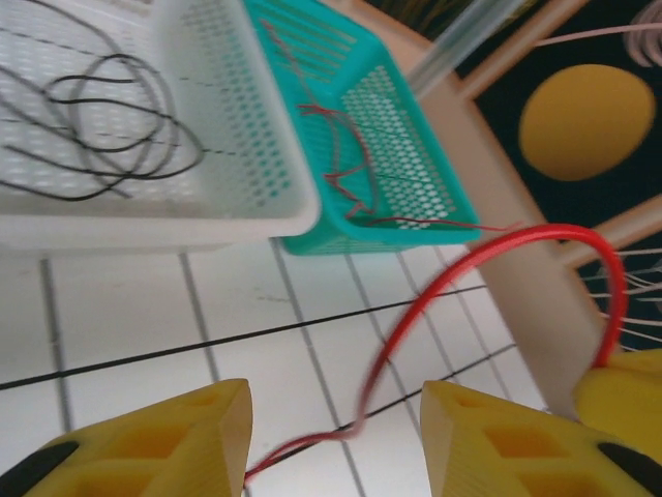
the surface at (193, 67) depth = 41.6 cm
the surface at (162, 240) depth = 23.0 cm
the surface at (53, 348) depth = 25.8 cm
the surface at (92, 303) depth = 28.5 cm
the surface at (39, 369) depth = 24.9 cm
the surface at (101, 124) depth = 35.3 cm
